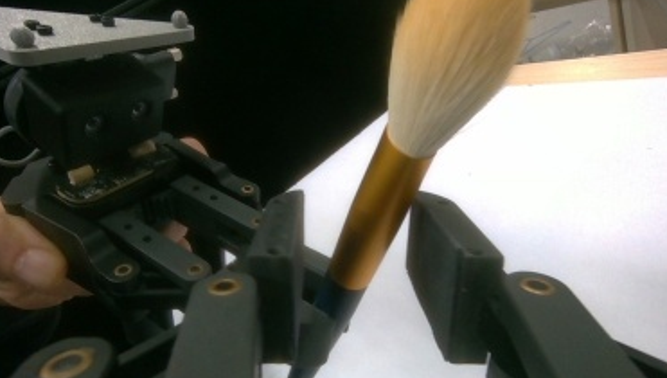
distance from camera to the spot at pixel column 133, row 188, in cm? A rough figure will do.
16 cm
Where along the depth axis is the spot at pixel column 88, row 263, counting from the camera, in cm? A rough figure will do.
13 cm
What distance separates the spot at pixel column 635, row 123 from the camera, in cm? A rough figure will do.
32 cm
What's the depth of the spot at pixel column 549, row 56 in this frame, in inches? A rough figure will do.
74 in
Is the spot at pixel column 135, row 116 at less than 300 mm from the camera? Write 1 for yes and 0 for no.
1
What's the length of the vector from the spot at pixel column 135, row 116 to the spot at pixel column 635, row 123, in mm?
365 mm
